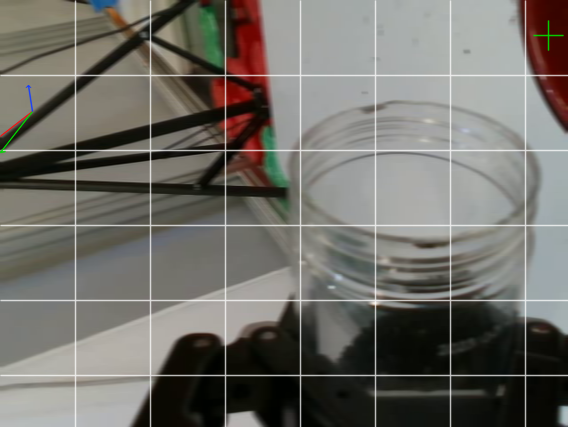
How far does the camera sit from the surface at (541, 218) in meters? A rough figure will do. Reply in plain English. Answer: From the lens, the surface at (541, 218) is about 0.3 m away.
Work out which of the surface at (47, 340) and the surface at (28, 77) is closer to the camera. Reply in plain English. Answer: Between the surface at (47, 340) and the surface at (28, 77), the lens is nearest to the surface at (47, 340).
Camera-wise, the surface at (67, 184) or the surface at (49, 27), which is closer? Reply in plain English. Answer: Weighing the surface at (67, 184) against the surface at (49, 27) for camera distance, the nearer is the surface at (67, 184).
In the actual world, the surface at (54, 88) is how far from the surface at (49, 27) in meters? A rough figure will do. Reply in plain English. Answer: The actual distance between the surface at (54, 88) and the surface at (49, 27) is close to 0.7 m.
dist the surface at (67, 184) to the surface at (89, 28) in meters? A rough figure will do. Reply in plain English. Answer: A string stretched from the surface at (67, 184) to the surface at (89, 28) would measure 1.9 m.
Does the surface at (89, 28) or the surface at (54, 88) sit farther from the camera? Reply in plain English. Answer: Ranking the surface at (89, 28) and the surface at (54, 88) by depth, the farther comes out as the surface at (89, 28).
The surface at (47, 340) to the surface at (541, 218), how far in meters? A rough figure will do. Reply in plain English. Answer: The Euclidean distance from the surface at (47, 340) to the surface at (541, 218) measures 0.7 m.
